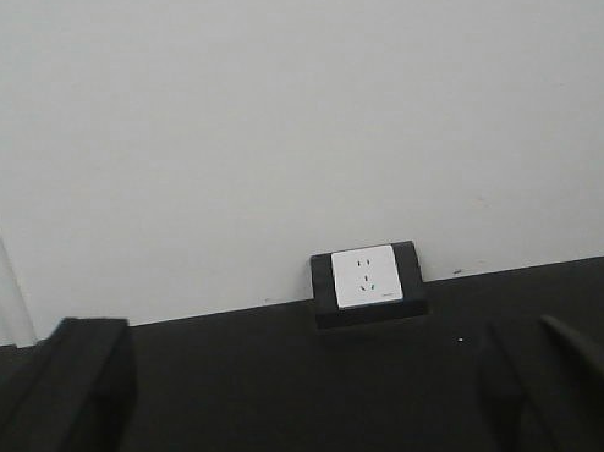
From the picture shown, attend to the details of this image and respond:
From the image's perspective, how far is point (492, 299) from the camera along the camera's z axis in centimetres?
79.9

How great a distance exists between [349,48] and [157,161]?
0.297 m

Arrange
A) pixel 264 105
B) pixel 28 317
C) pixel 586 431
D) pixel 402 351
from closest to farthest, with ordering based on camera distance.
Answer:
1. pixel 586 431
2. pixel 402 351
3. pixel 264 105
4. pixel 28 317

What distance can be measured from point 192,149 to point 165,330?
26.8 cm

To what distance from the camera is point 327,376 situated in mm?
709

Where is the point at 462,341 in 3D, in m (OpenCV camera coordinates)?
(0.192, 0.138, 0.726)

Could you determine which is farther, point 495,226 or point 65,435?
point 495,226

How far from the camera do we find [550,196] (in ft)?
2.714

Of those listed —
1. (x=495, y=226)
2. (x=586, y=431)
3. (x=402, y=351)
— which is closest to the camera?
(x=586, y=431)

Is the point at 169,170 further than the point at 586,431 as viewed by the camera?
Yes

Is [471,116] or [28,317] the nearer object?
[471,116]

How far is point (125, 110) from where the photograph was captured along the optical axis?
0.789 metres

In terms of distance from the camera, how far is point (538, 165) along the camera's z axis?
81.1cm

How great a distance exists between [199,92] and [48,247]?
0.316 meters

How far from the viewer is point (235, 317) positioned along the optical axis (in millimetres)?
879

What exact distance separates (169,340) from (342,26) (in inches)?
19.13

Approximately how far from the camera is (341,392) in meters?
0.679

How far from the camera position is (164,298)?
2.930ft

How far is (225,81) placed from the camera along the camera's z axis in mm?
773

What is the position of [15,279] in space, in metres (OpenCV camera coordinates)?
(-0.412, 0.076, 0.879)

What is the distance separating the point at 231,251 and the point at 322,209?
0.144 m

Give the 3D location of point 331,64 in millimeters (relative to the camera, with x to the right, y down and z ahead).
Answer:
(39, -208, 764)

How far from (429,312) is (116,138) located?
1.557 ft
